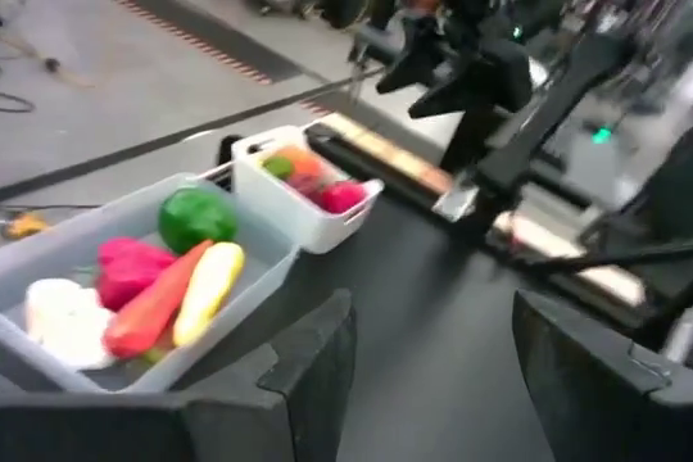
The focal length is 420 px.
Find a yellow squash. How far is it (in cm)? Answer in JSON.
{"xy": [220, 267], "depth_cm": 43.5}
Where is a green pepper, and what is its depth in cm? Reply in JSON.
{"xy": [196, 217], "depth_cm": 47.9}
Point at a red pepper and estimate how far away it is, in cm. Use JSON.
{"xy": [136, 326], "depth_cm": 36.5}
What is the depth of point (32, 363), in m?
0.367
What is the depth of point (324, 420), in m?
0.080
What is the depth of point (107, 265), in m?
0.405
